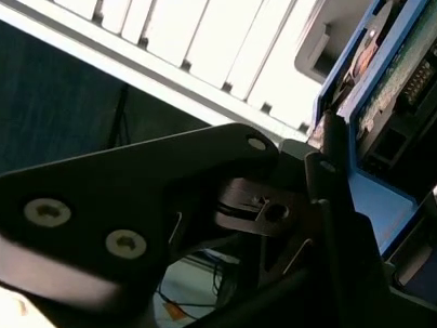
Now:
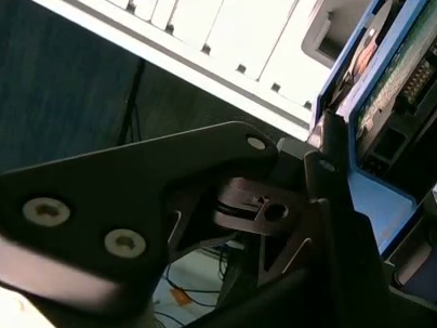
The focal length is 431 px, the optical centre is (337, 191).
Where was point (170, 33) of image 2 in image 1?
[144, 47]
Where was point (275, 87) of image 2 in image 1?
[265, 107]
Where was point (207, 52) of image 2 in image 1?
[187, 69]
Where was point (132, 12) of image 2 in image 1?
[99, 23]
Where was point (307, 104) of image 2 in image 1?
[301, 126]
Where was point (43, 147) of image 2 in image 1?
[30, 156]
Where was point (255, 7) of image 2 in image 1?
[241, 17]
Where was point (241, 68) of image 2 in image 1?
[227, 87]
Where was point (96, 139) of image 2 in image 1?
[85, 147]
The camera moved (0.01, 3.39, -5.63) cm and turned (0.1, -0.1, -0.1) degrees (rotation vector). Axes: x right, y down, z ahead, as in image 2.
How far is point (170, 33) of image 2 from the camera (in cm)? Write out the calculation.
In image 1: (144, 47)
Lens distortion: small
Corrected for the turn = (144, 47) rotated by (-0.1, 0.1, 0.1) degrees = (145, 48)
Parallax in x = 145 - 170 = -25 px
Pixels from centre = 145 - 337 = -192 px
Depth = (focal length * move right - pixels from centre * move ahead) / parallax = (431 * 0.01 - (-192) * (-5.63)) / (-25) = (4.31 - 1080.96) / (-25) = -1076.65 / (-25) = 43.1 cm
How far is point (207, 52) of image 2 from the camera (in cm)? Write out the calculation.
In image 1: (187, 69)
Lens distortion: small
Corrected for the turn = (187, 69) rotated by (-0.1, 0.1, 0.1) degrees = (188, 70)
Parallax in x = 188 - 207 = -19 px
Pixels from centre = 188 - 337 = -149 px
Depth = (focal length * move right - pixels from centre * move ahead) / parallax = (431 * 0.01 - (-149) * (-5.63)) / (-19) = (4.31 - 838.87) / (-19) = -834.56 / (-19) = 43.9 cm
